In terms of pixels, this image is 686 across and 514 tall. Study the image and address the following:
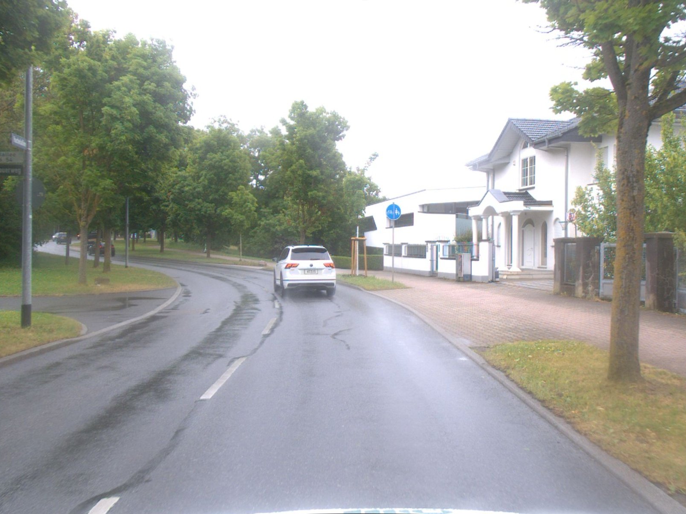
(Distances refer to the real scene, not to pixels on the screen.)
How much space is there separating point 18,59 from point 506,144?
99.3 feet

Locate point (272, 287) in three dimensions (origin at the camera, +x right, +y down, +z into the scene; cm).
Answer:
(-272, 112, 2666)

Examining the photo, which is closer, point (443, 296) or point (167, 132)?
point (443, 296)

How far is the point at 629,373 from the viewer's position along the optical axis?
7060 mm

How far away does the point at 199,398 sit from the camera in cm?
713

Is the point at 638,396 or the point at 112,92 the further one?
the point at 112,92

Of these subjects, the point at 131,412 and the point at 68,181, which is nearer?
the point at 131,412

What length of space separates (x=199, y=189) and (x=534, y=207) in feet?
111

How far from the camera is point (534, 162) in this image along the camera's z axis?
3456 centimetres

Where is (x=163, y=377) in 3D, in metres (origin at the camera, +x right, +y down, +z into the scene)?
(-2.16, 1.38, 8.43)

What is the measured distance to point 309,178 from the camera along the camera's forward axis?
39.0 meters

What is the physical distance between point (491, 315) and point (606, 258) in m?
5.63

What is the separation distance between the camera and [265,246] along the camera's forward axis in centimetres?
7794

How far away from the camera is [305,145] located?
39.9m

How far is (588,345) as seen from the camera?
10.1 meters

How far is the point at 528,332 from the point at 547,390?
16.3 feet

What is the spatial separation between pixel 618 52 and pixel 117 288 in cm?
2124

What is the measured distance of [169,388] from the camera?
774 cm

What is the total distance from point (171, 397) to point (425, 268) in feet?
98.6

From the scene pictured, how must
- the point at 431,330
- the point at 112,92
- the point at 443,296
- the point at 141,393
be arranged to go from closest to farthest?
the point at 141,393, the point at 431,330, the point at 443,296, the point at 112,92

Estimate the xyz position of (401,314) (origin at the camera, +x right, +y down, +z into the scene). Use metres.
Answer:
(1.35, 1.26, 15.86)

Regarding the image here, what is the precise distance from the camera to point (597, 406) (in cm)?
632

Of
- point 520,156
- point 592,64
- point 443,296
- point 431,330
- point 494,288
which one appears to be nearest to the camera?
point 592,64
